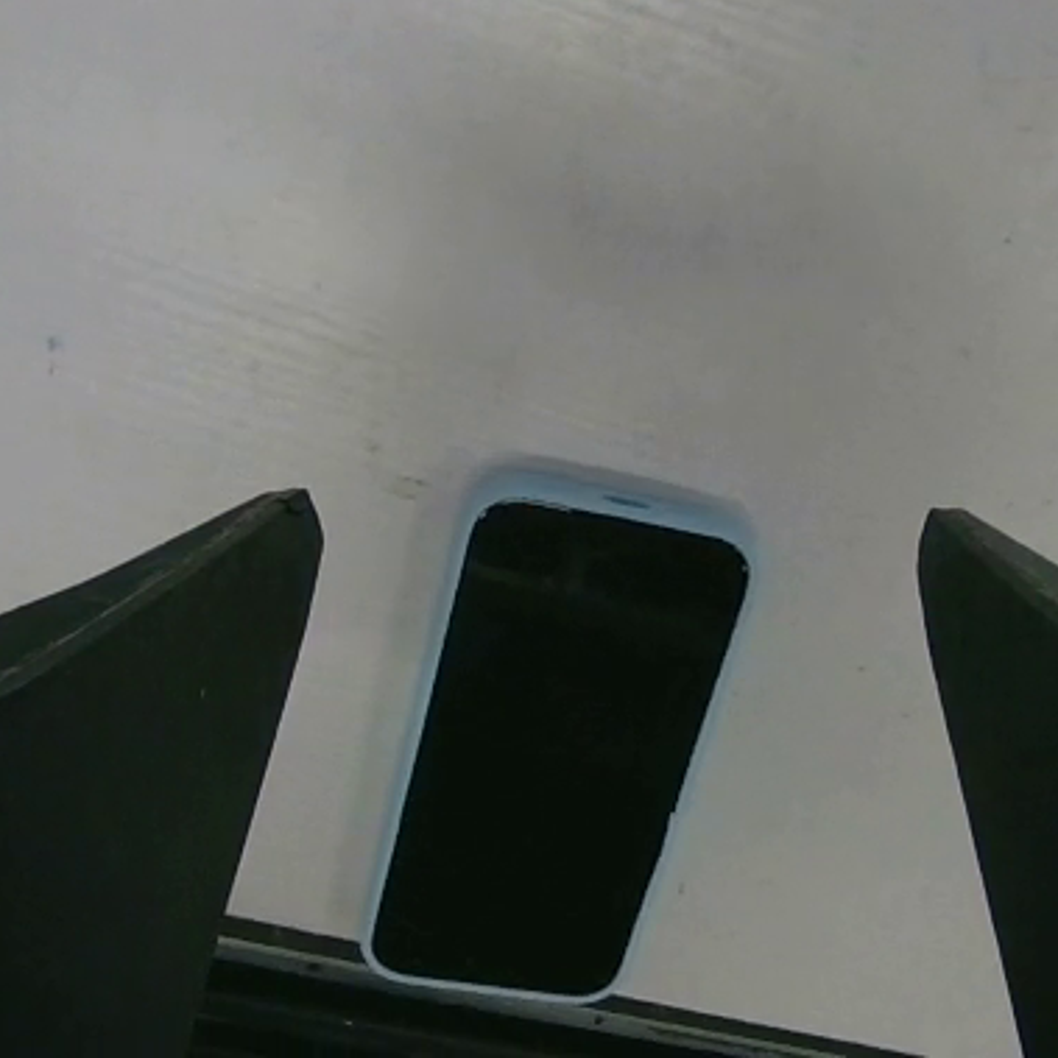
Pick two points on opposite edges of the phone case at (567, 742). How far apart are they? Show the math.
True size ≈ 7.9 cm
Endpoints: (415, 706), (697, 774)
Size in the image = √((697 - 415)² + (774 - 706)²) = 290 px
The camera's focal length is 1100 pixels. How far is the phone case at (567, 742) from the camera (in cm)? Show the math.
Distance = focal length × true size / size in the image = 1100 × 7.9 / 290 = 30.0 cm
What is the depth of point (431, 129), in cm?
25.0
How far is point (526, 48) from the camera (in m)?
0.25
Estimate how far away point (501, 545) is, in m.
0.27
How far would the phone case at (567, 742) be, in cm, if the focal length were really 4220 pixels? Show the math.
Distance = focal length × true size / size in the image = 4220 × 7.9 / 290 = 115.0 cm
